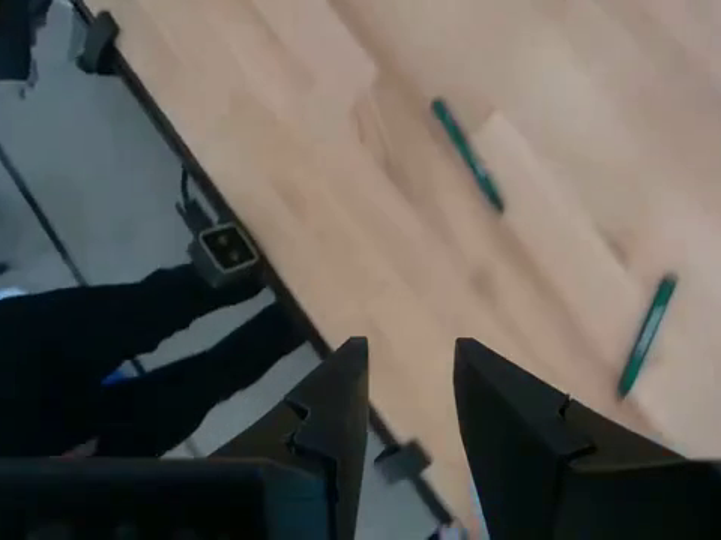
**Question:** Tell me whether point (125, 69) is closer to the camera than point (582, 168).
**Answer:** No

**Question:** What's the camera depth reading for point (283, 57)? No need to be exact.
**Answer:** 38 centimetres

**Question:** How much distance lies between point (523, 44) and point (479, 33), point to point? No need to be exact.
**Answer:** 3 centimetres

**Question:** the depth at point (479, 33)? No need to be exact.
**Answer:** 30 centimetres

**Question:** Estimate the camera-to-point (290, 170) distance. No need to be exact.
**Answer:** 41 centimetres

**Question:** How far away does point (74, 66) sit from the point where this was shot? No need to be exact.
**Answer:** 183 centimetres

